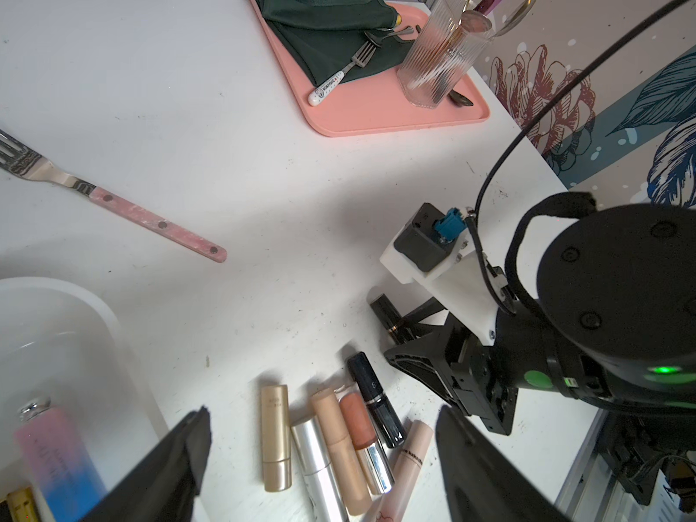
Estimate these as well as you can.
[request] Does the end effector need a leftward or rightward shift to align with the pink handle? Answer in JSON.
[reply] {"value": "left"}
[request] Looking at this frame, how far are the fingertips from the pink-and-blue tube (cm)? Answer in JSON.
[reply] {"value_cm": 17.7}
[request] Are my finger tips less than 10 cm off from the storage box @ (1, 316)? Answer in JSON.
[reply] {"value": false}
[request] How far ahead, along the approach direction, is the pink handle from the gripper fingers (cm)? Answer in JSON.
[reply] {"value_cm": 17.1}
